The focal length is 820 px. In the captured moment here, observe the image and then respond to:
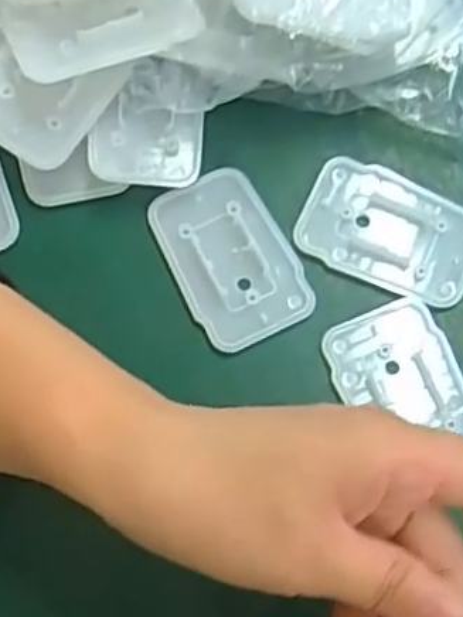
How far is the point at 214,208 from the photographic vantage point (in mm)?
331

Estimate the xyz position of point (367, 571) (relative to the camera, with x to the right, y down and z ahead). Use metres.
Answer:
(0.038, 0.073, 0.218)

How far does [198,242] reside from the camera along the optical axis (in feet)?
1.062

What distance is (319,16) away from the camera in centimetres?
30.3

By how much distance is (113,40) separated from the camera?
31.7cm

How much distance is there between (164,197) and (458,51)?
0.126m

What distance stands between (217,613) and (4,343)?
0.119 meters

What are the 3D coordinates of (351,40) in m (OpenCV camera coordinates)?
(0.043, -0.094, 0.312)

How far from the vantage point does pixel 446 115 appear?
0.334m

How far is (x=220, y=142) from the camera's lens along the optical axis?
0.339 m

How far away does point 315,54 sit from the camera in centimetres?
32.0

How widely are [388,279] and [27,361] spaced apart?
150 mm

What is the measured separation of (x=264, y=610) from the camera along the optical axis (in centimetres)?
27.4

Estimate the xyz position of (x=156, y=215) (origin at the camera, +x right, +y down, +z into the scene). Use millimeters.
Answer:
(-29, -34, 330)

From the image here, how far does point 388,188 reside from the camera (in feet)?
1.092
